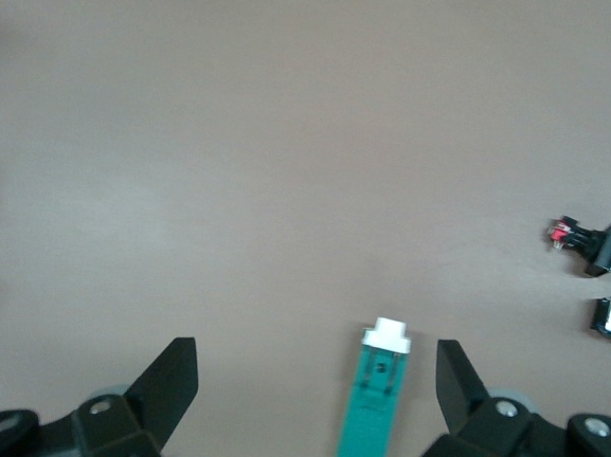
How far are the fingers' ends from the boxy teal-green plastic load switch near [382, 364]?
Around 223 mm
